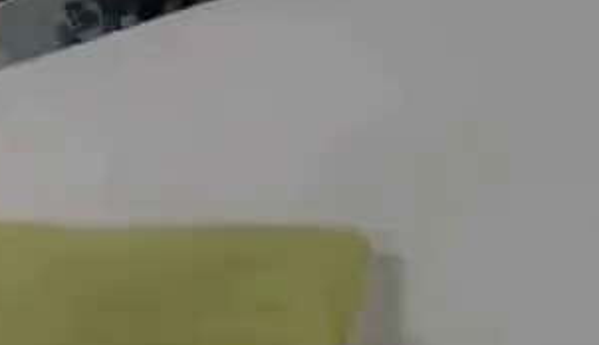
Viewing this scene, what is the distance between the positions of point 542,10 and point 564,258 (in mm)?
168

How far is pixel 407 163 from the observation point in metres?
0.299

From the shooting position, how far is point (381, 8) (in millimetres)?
420

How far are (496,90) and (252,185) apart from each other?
0.391 ft

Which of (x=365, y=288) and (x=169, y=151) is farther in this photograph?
(x=169, y=151)

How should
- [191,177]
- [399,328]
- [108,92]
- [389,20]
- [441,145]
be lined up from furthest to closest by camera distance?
[108,92] > [389,20] > [191,177] > [441,145] > [399,328]

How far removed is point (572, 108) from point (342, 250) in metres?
0.116

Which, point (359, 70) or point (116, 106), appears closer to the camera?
point (359, 70)

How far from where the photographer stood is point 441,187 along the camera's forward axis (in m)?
0.279

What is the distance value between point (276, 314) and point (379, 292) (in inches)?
1.52

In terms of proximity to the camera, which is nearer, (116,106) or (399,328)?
(399,328)

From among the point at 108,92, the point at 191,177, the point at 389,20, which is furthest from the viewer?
the point at 108,92

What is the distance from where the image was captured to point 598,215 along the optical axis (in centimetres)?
24.5

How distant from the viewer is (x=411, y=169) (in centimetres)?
29.4

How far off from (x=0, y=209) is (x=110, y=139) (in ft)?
0.263

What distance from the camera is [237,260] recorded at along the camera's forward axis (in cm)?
26.9

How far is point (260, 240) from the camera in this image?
0.274m

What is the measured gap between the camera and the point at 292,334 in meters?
0.232

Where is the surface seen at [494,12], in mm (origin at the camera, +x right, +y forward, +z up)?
(100, 373, 82)

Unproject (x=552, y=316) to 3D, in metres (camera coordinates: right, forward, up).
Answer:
(0.079, 0.218, -0.046)

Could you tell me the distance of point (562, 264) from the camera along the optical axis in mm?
233

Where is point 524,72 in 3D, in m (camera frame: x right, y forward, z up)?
(0.100, 0.323, 0.044)

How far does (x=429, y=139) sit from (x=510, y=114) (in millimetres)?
35
